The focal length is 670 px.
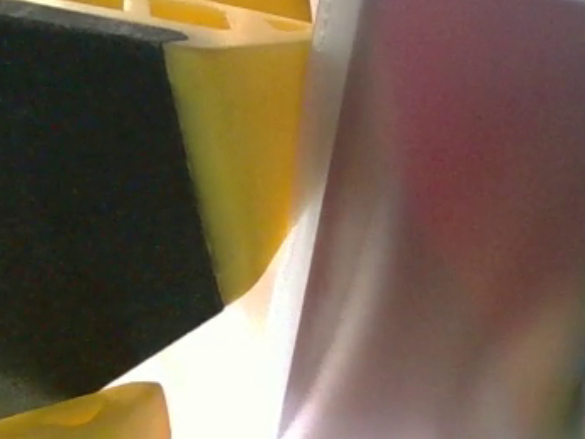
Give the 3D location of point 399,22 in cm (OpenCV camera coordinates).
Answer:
(1.3, -2.5, 8.2)

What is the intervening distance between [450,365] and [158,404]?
40 mm

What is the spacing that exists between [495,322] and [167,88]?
0.053 metres

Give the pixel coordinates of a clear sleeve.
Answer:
(339,72)

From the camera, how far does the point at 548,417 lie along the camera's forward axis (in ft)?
0.304

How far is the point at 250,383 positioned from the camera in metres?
0.184

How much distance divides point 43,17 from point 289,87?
0.030m

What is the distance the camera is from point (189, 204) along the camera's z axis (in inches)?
3.11

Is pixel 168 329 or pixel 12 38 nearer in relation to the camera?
pixel 12 38

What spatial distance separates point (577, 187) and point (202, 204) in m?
0.047

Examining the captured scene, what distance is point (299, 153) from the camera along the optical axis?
9.0 centimetres

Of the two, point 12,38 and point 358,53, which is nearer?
point 12,38

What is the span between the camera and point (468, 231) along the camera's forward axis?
88 millimetres

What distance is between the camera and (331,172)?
0.299 ft

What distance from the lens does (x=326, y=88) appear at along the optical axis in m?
0.088

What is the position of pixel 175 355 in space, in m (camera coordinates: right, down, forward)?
(-0.036, 0.042, 0.218)

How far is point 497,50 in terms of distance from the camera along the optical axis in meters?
0.080
